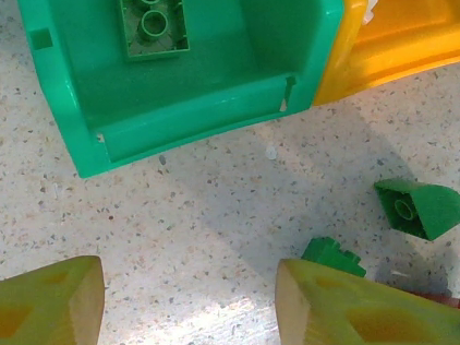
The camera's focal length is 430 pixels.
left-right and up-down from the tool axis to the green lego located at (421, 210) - Right by 5 inches / down by 3 inches
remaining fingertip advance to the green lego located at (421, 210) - 5 inches
